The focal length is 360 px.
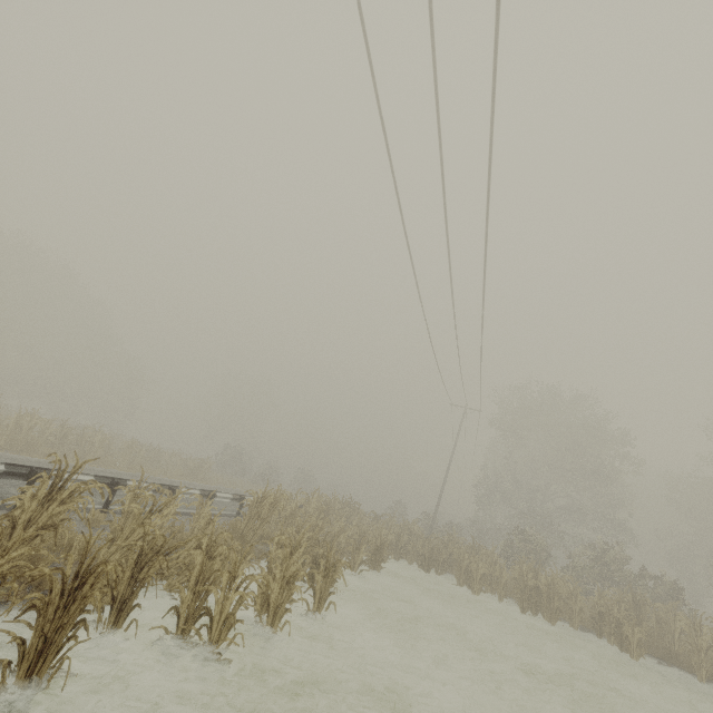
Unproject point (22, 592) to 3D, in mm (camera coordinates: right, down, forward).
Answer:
(-4563, 3222, 4875)

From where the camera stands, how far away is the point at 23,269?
34.4 m

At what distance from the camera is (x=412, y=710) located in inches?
236

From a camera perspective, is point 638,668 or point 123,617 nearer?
point 123,617

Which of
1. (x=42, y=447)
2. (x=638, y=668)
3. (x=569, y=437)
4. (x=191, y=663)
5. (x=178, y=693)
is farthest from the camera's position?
(x=569, y=437)

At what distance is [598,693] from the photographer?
916cm

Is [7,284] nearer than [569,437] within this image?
No

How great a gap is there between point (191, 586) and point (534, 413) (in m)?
34.1

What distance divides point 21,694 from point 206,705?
7.27 ft

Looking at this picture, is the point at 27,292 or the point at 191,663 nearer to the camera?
the point at 191,663

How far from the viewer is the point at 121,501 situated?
23.7 feet

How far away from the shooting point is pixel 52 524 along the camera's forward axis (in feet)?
15.1

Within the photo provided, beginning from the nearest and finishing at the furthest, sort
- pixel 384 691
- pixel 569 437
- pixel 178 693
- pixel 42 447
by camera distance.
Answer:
pixel 178 693
pixel 384 691
pixel 42 447
pixel 569 437

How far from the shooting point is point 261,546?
444 inches

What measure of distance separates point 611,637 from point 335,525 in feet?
35.0

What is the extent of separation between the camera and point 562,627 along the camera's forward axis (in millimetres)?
13617

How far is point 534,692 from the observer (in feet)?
26.8

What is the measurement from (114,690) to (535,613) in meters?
14.9

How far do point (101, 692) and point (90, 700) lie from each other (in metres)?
0.19
